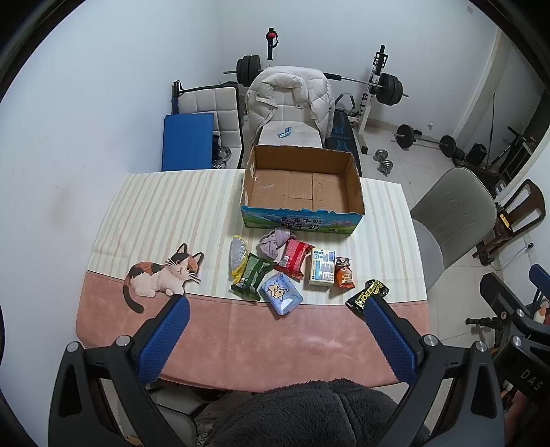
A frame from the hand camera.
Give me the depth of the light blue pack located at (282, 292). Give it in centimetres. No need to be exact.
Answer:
~48 cm
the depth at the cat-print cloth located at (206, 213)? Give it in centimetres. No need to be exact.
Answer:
~63 cm
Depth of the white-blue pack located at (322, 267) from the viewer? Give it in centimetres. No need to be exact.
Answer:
~53 cm
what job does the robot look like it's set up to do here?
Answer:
probably packing the small items into a box
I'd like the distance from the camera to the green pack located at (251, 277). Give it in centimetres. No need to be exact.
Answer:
~50 cm
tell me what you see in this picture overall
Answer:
two robot arms with blue pads reach toward a table with a striped and pinkish-brown cover, which has a cat picture on it. an open cardboard box sits at the far side with several colorful packets and a bunched-up grey cloth in front of it. behind the table there are chairs and some barbells in a white-walled room.
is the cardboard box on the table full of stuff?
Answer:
no, it looks empty
